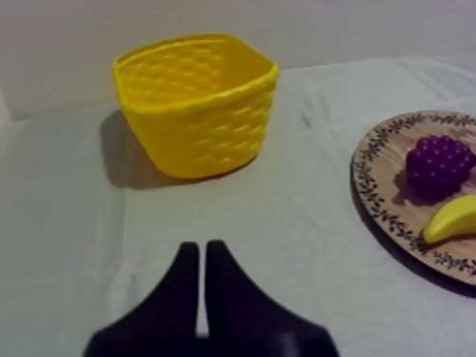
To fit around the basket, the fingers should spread 17.3 cm.
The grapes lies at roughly 33.9 cm from the camera.
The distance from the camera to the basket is 40.8 cm.
